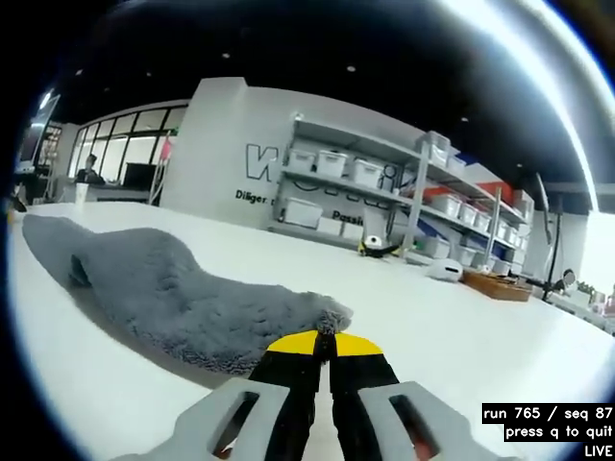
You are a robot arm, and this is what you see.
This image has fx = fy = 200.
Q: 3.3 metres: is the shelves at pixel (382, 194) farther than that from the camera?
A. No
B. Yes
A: A.
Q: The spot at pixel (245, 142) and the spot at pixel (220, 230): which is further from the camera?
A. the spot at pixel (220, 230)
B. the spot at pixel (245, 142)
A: B.
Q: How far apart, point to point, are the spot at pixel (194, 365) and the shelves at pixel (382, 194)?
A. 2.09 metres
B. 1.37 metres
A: A.
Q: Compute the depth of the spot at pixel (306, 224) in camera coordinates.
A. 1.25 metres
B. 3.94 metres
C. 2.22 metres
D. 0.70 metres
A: C.
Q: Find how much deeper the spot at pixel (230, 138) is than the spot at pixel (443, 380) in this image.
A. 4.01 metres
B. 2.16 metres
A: B.
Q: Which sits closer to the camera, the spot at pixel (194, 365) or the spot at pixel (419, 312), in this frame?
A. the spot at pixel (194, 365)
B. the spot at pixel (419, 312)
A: A.
